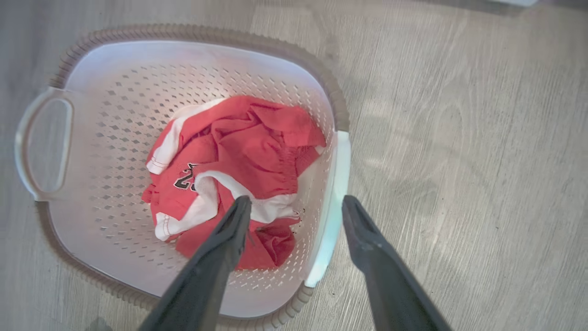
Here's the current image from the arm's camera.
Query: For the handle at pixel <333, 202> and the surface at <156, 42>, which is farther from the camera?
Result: the surface at <156, 42>
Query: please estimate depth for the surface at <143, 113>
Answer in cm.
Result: approximately 30.4 cm
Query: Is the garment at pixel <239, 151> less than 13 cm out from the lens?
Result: nope
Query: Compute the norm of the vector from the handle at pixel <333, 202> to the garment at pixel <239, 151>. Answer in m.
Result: approximately 0.153 m
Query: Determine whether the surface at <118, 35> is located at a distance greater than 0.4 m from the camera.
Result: nope
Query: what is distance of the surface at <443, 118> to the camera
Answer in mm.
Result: approximately 284 mm
